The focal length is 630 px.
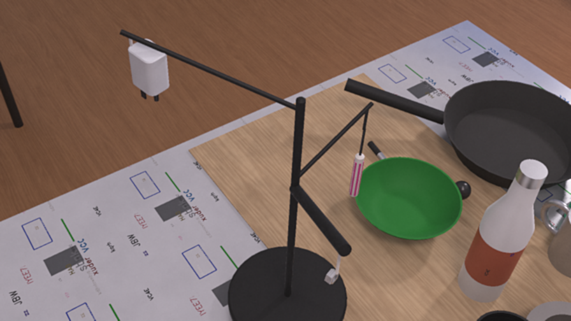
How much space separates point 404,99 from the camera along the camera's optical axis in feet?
3.392

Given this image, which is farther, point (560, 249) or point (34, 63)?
point (34, 63)

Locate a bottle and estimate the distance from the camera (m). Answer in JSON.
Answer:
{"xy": [502, 235], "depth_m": 0.744}

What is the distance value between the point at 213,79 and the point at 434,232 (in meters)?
1.394

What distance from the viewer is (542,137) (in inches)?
41.77

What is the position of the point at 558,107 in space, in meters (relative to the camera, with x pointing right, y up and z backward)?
(0.463, 0.089, -1.070)

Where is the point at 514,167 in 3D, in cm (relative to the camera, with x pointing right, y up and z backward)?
(36.6, -1.2, -101.0)

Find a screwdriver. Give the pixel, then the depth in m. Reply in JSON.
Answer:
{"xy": [357, 170], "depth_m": 0.784}

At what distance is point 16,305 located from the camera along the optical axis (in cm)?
81.9

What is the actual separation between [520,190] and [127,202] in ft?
1.816

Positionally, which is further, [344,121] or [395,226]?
[344,121]

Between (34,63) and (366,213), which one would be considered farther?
(34,63)

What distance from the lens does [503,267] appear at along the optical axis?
0.781 m

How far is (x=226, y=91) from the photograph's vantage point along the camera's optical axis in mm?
2120

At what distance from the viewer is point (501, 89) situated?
1.099 metres

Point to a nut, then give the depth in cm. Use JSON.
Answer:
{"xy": [331, 276], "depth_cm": 58.9}

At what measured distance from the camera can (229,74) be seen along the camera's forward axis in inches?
85.95

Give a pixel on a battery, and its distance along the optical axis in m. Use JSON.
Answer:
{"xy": [376, 150], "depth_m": 1.018}

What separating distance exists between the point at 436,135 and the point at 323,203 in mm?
249

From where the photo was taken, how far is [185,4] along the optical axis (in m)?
2.467

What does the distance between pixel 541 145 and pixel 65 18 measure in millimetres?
1893
